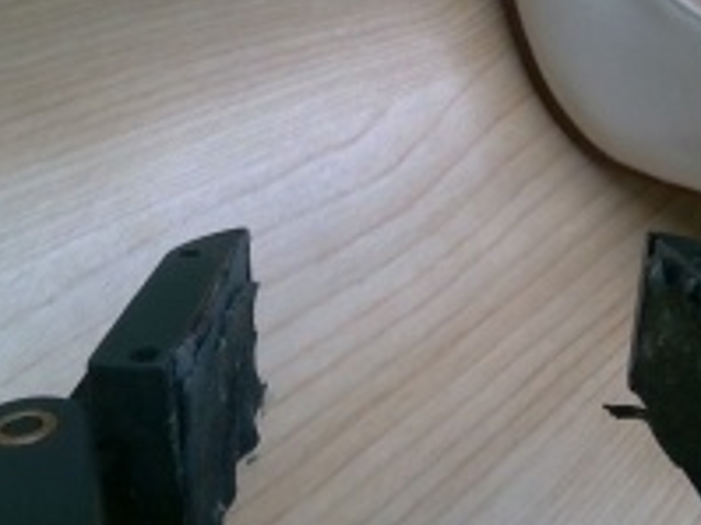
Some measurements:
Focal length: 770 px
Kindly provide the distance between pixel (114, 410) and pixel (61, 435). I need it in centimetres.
0.5 centimeters
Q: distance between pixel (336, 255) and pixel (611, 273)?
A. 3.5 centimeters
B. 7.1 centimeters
B
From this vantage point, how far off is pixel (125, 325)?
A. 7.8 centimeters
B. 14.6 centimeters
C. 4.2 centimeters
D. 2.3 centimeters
A
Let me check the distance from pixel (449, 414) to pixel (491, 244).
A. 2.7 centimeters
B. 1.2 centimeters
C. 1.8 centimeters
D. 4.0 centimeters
D
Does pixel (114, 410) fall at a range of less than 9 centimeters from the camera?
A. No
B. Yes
B
